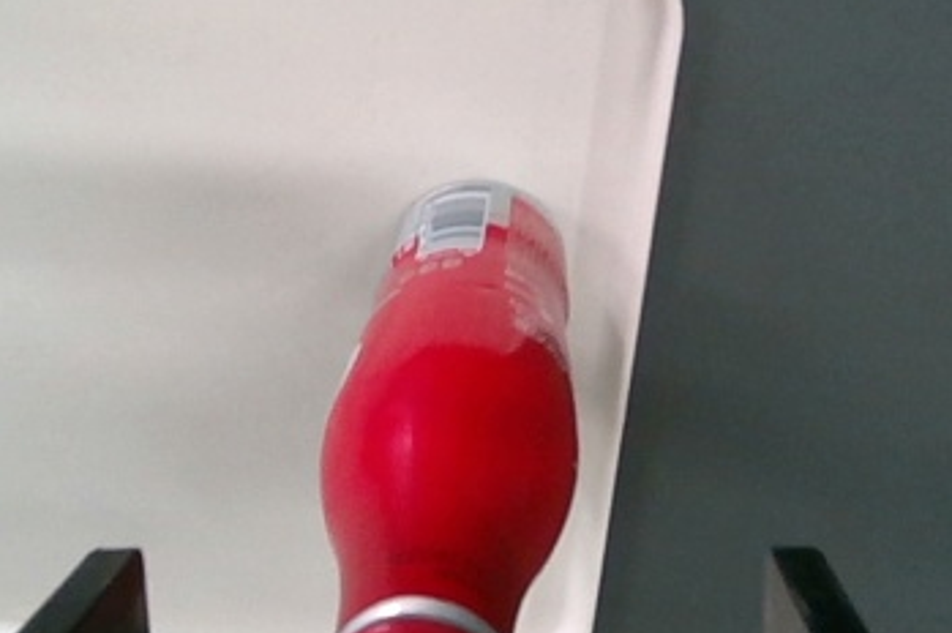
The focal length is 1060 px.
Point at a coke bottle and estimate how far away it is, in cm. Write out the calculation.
Position in the image: (454, 424)
Edges: (324, 511), (564, 525)
Span in the image = √((564 - 324)² + (525 - 511)²) = 240 px
Real span ≈ 4.1 cm
Depth = focal length · real span / span in the image = 1060 · 4.1 / 240 = 18.1 cm
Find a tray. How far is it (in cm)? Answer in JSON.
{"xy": [28, 143], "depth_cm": 29.4}
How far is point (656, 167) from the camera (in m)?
0.297
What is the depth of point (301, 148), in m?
0.295
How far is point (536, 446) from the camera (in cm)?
18.3
